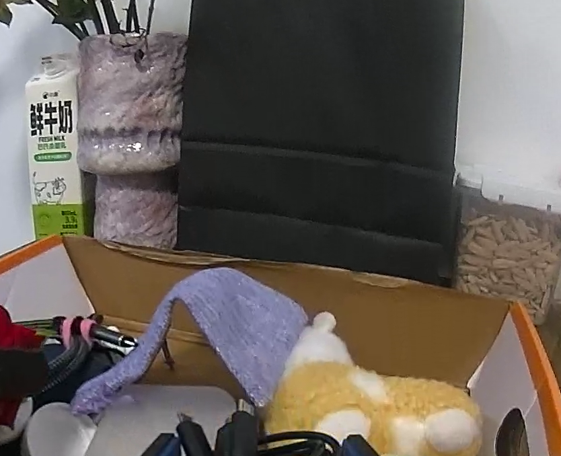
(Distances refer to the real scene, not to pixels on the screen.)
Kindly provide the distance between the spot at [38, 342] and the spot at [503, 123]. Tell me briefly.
47.0 cm or so.

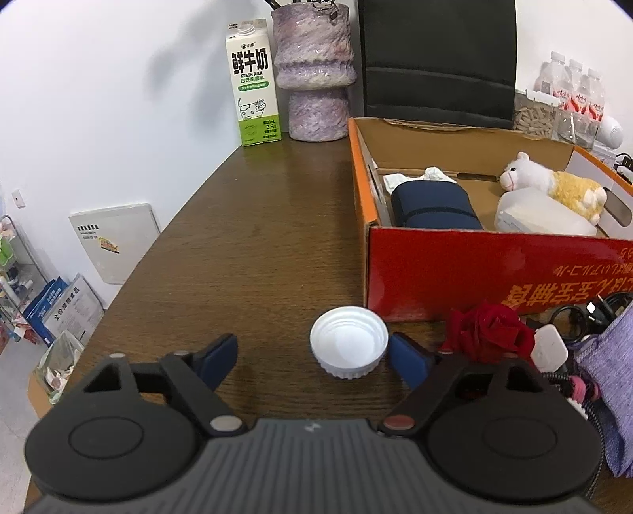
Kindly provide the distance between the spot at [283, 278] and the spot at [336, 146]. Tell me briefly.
29.9 cm or so.

